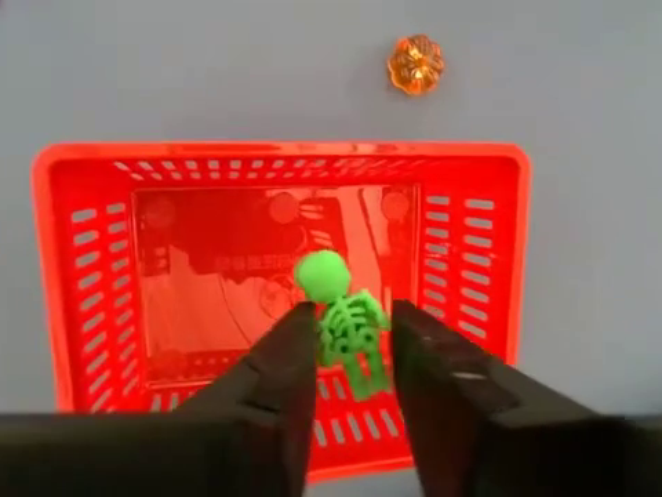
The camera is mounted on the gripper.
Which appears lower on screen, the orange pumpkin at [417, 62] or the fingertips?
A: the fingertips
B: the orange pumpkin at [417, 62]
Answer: A
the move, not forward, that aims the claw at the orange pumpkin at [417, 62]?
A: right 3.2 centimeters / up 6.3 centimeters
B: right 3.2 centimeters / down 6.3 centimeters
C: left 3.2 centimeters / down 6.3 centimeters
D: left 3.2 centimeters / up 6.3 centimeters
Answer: A
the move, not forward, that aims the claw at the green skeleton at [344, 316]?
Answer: left 0.4 centimeters / up 0.4 centimeters
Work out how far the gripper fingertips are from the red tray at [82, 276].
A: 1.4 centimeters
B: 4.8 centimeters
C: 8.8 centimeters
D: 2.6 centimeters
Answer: C
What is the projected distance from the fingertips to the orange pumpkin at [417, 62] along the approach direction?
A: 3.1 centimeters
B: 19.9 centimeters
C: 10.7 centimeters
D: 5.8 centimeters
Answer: C
